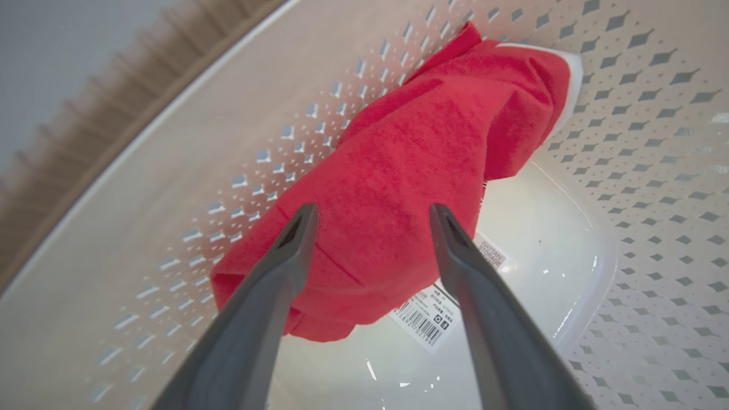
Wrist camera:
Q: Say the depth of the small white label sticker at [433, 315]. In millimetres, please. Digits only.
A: 203
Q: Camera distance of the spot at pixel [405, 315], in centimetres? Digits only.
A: 20.1
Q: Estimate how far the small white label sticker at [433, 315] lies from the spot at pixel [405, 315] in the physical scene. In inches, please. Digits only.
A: 0.8
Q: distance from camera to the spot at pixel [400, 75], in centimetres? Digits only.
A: 14.7
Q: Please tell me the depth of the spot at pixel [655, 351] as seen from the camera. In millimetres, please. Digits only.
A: 134
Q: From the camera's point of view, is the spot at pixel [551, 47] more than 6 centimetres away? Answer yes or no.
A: Yes
